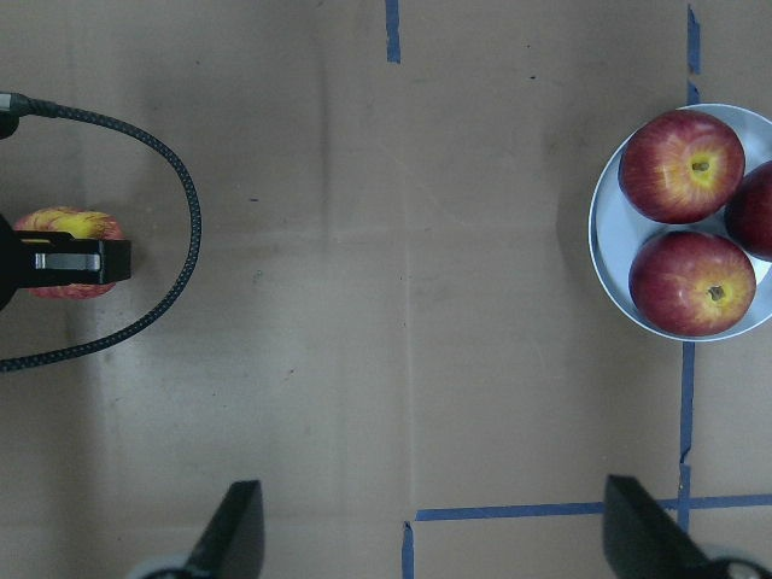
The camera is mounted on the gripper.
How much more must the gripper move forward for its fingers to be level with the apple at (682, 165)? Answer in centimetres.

About 22.1 centimetres.

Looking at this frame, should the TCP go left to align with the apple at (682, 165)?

nope

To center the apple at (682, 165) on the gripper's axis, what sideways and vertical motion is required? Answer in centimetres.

17.8 centimetres right, 11.8 centimetres up.

